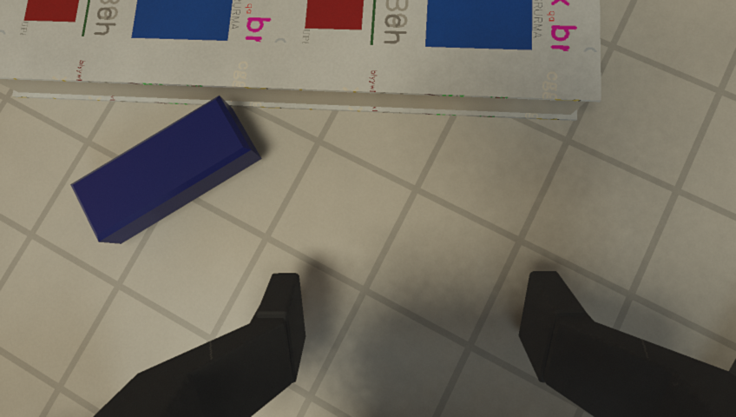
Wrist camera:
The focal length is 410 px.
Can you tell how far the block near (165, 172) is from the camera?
The block near (165, 172) sits 12.1 cm from the camera.
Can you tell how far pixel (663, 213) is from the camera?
Pixel (663, 213) sits 12.3 cm from the camera.
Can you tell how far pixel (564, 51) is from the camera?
Pixel (564, 51) sits 11.6 cm from the camera.
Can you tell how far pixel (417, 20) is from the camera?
Pixel (417, 20) sits 12.0 cm from the camera.
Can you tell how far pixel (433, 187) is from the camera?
Pixel (433, 187) sits 12.8 cm from the camera.
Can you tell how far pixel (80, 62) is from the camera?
Pixel (80, 62) sits 12.4 cm from the camera.
